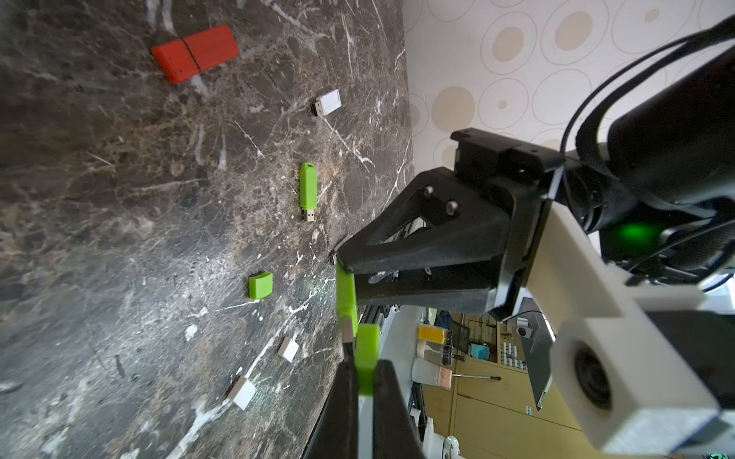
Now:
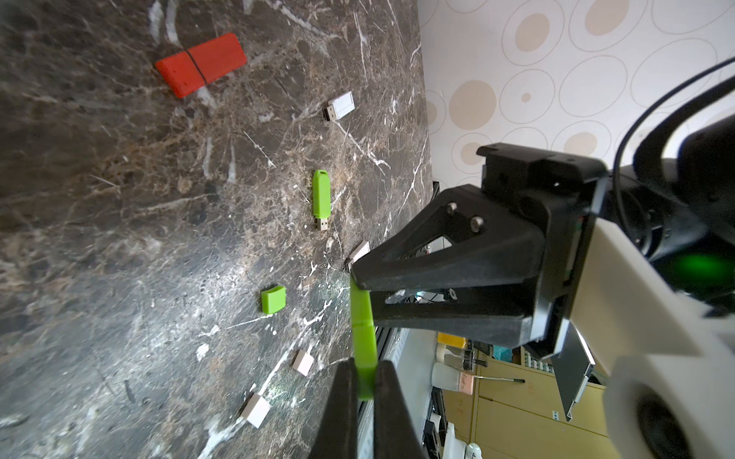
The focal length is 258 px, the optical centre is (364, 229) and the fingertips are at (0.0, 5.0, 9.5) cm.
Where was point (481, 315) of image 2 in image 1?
[454, 290]
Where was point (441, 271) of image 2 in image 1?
[421, 252]
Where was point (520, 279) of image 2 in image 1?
[489, 256]
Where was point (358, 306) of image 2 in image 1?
[343, 291]
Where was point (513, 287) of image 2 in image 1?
[482, 264]
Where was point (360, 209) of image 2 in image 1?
[345, 204]
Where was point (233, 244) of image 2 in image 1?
[222, 230]
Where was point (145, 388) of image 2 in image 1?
[135, 364]
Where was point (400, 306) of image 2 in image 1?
[382, 285]
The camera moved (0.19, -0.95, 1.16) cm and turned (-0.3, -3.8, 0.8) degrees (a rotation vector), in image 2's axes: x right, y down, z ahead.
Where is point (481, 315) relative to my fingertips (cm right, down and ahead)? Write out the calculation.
Same point in image 1: (454, 290)
Lens distortion: small
Corrected for the turn = (454, 290) rotated by (0.3, 3.8, -0.8) degrees = (474, 289)
Parallax in y = 289 - 315 = -26 px
Pixels from centre = 289 - 229 = 60 px
Depth = (focal length * move down - pixels from centre * move ahead) / parallax = (258 * (-0.95) - 60 * 1.16) / (-26) = (-245.1 - 69.6) / (-26) = -314.7 / (-26) = 12.1 cm
Right of the camera: about 5.5 cm
Down from the camera: about 3.8 cm
Offset = (right, down, depth) - fingertips = (5.5, 3.8, 12.1) - (0.0, 5.0, 9.5) = (5.5, -1.2, 2.6) cm
Between the fingers? no
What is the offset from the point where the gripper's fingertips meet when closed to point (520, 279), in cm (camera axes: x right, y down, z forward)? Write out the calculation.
Same point in image 1: (489, 256)
Lens distortion: small
Corrected for the turn = (489, 256) rotated by (0.3, 3.8, -0.8) degrees = (511, 254)
Parallax in y = 254 - 279 = -25 px
Pixels from centre = 254 - 229 = 25 px
Depth = (focal length * move down - pixels from centre * move ahead) / parallax = (258 * (-0.95) - 25 * 1.16) / (-25) = (-245.1 - 29) / (-25) = -274.1 / (-25) = 11.0 cm
Right of the camera = (x - centre x) * depth / focal length = (520 - 364) * 11.0 / 258 = 6.7 cm
Down from the camera = (y - centre y) * depth / focal length = (279 - 229) * 11.0 / 258 = 2.1 cm
Offset = (right, down, depth) - fingertips = (6.7, 2.1, 11.0) - (0.0, 5.0, 9.5) = (6.7, -2.9, 1.5) cm
Between the fingers? no
